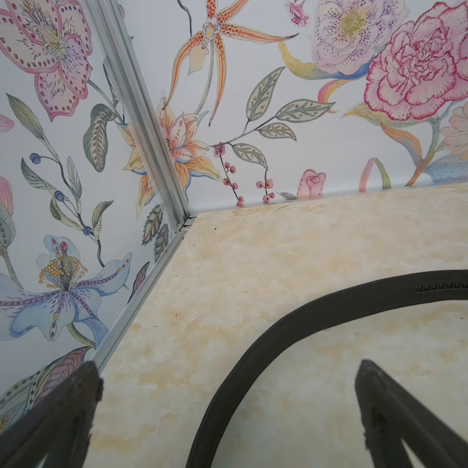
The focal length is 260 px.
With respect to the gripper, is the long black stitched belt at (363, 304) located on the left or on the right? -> right
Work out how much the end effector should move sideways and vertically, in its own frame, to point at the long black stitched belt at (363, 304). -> right by 128 millimetres, then down by 84 millimetres
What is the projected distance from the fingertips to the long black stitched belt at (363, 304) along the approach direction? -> approximately 128 millimetres
